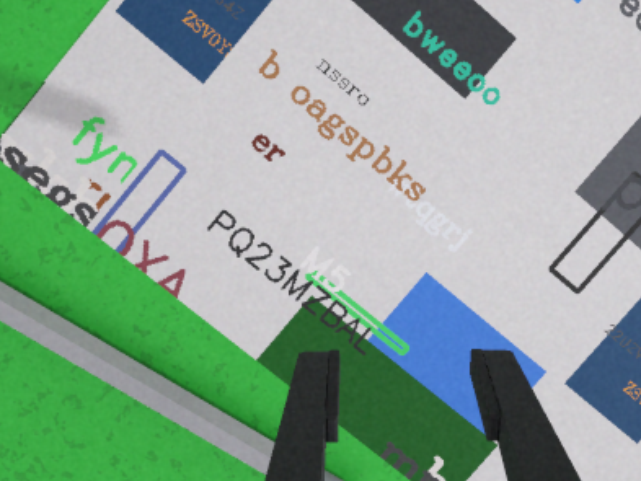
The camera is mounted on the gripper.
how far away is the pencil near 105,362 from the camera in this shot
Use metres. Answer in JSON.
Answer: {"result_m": 0.184}
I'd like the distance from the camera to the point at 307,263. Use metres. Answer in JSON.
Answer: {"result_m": 0.186}
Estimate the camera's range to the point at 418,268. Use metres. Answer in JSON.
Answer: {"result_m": 0.186}
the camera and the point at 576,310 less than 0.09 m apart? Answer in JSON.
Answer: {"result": false}
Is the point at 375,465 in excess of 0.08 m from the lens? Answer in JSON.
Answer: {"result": true}
